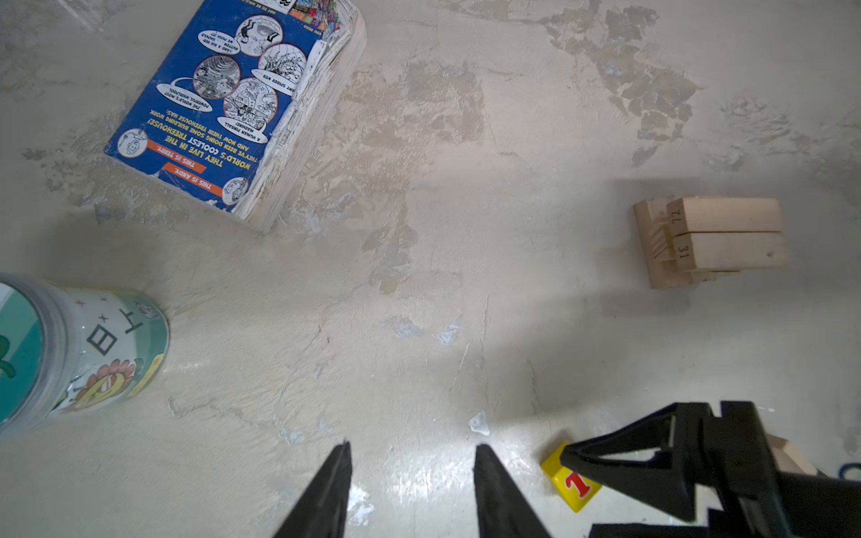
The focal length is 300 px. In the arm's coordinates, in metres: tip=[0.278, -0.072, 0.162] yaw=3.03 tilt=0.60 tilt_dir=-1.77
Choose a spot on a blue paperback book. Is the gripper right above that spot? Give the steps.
Blue paperback book: at (233, 102)
Where the gripper would land: (399, 352)
Gap right in the picture ≈ -0.131 m
Gap up in the picture ≈ 0.185 m
Picture right, in the arm's axes = (cos(yaw), sin(yaw)) = (cos(3.03), sin(3.03)) = (-0.994, 0.111)
Picture up, in the arm's axes = (-sin(yaw), cos(yaw)) = (-0.111, -0.994)
Move = gap right × picture right + gap up × picture up = -0.131 × (-0.994, 0.111) + 0.185 × (-0.111, -0.994) = (0.110, -0.198) m
New position = tip + move = (0.278, -0.072) + (0.110, -0.198) = (0.388, -0.270) m
Distance to move = √(0.110² + (-0.198)²) = 0.227 m
Lined up (within 0.02 m)? 0.227 ≥ 0.02, so no
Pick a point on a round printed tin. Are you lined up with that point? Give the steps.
Round printed tin: at (79, 349)
Where the gripper would land: (399, 352)
Gap right in the picture ≈ -0.179 m
Gap up in the picture ≈ 0.014 m
Picture right, in the arm's axes = (cos(yaw), sin(yaw)) = (cos(3.03), sin(3.03)) = (-0.994, 0.111)
Picture up, in the arm's axes = (-sin(yaw), cos(yaw)) = (-0.111, -0.994)
Move = gap right × picture right + gap up × picture up = -0.179 × (-0.994, 0.111) + 0.014 × (-0.111, -0.994) = (0.176, -0.034) m
New position = tip + move = (0.278, -0.072) + (0.176, -0.034) = (0.454, -0.106) m
Distance to move = √(0.176² + (-0.034)²) = 0.179 m
Lined up (within 0.02 m)? 0.179 ≥ 0.02, so no
